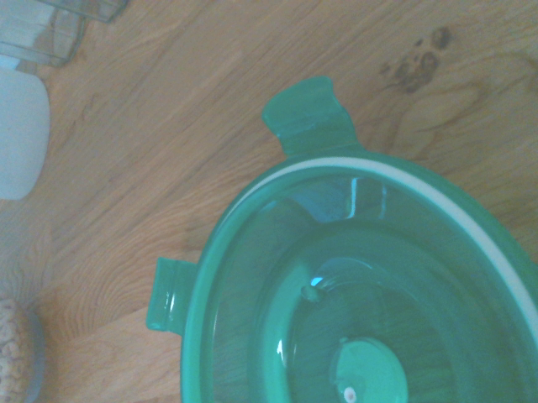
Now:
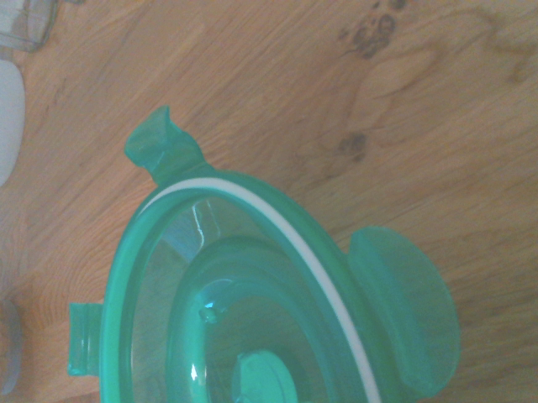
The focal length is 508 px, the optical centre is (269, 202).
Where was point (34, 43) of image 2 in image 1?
[60, 58]
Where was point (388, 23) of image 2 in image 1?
[431, 61]
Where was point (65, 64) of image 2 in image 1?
[93, 81]
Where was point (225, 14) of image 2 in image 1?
[263, 43]
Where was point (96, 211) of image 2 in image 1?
[126, 227]
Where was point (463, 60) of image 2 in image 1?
[507, 100]
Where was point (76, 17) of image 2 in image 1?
[105, 36]
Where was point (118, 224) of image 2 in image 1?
[150, 240]
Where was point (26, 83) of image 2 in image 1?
[51, 97]
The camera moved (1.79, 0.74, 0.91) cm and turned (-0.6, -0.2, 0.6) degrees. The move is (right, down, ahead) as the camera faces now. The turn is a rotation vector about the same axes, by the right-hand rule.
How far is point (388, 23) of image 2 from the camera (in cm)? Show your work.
Match in image 1: (431, 61)
Lens distortion: small
With the camera's turn undone = (431, 61) rotated by (0.6, 0.2, -0.6) degrees = (432, 53)
Shift in x = 432 − 388 = 44 px
Pixels from centre = 432 − 269 = 163 px
Depth = (focal length × move right − pixels from centre × move ahead) / shift = (508 × 1.79 − 163 × 0.91) / 44 = (909.32 − 148.33) / 44 = 760.99 / 44 = 17.3 cm
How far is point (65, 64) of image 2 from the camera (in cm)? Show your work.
Match in image 1: (93, 81)
Lens distortion: small
With the camera's turn undone = (93, 81) rotated by (0.6, 0.2, -0.6) degrees = (93, 77)
Shift in x = 93 − 65 = 28 px
Pixels from centre = 93 − 269 = -176 px
Depth = (focal length × move right − pixels from centre × move ahead) / shift = (508 × 1.79 − (-176) × 0.91) / 28 = (909.32 − (-160.16)) / 28 = 1069.48 / 28 = 38.2 cm
